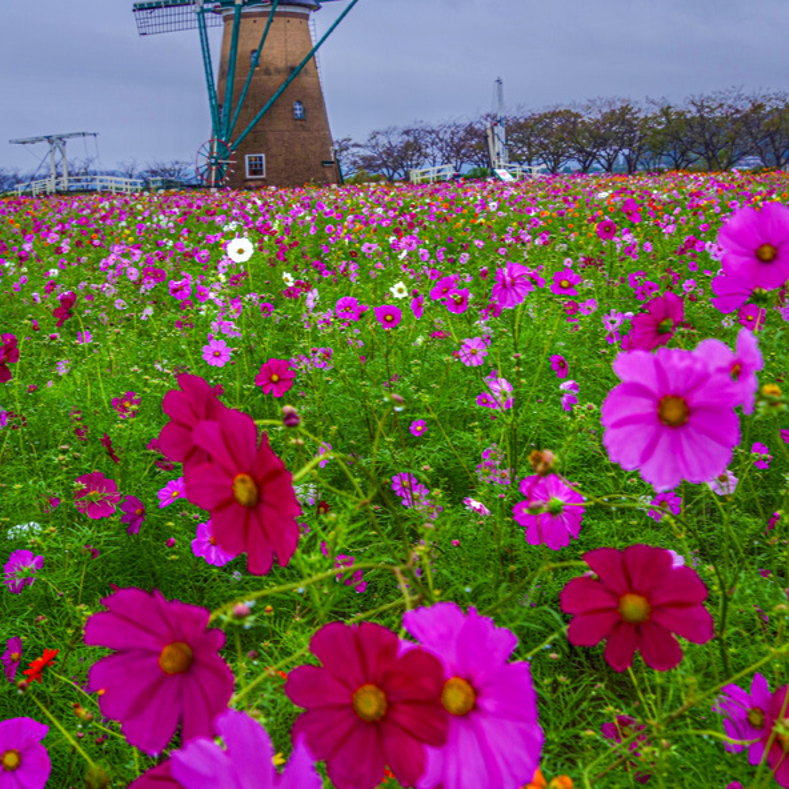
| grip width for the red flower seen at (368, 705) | 7.4 cm |
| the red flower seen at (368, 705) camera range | 37.6 cm |
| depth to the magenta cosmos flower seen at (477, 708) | 38.9 cm |
